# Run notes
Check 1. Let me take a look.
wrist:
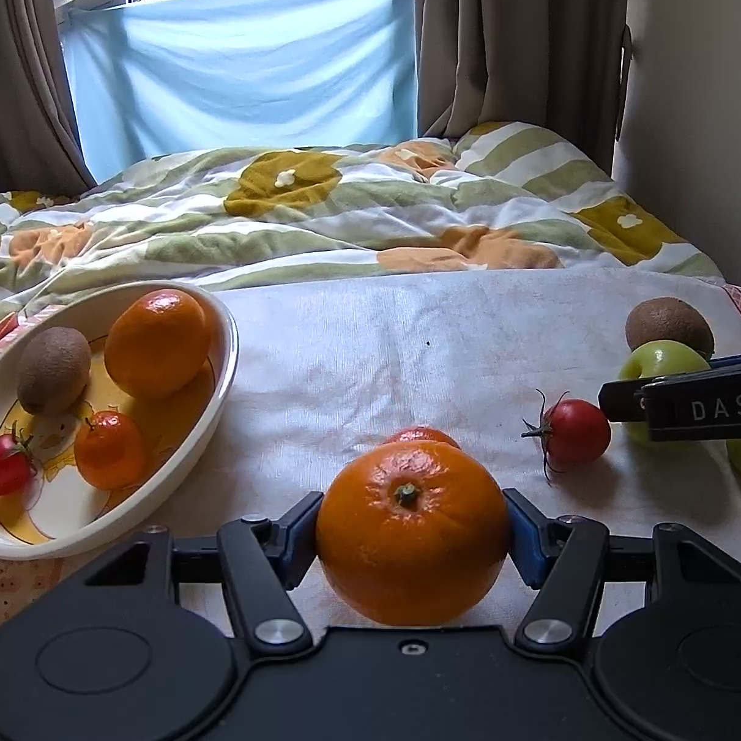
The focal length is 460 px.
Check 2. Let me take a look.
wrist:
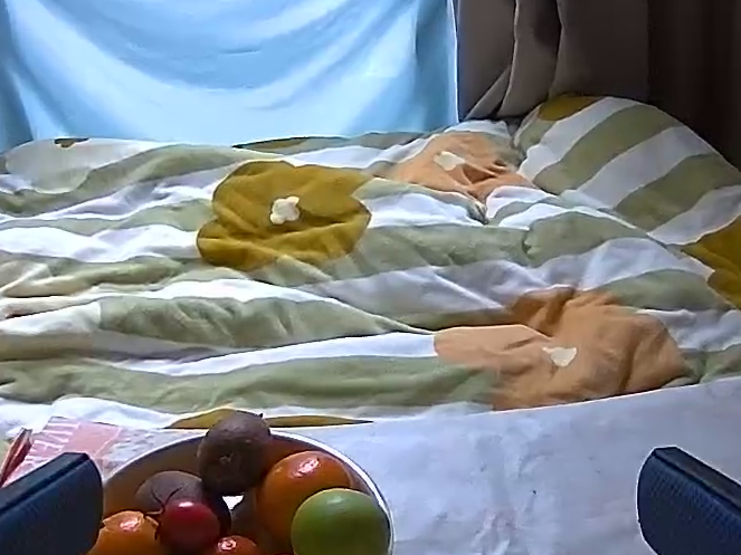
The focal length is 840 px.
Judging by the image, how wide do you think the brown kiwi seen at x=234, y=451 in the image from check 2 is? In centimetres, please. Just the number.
4.2
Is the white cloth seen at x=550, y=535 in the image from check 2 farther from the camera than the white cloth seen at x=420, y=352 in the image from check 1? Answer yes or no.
yes
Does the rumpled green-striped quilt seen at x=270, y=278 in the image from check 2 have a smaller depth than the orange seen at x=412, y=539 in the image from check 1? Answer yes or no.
no
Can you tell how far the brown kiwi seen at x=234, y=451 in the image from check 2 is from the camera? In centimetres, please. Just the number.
49.2
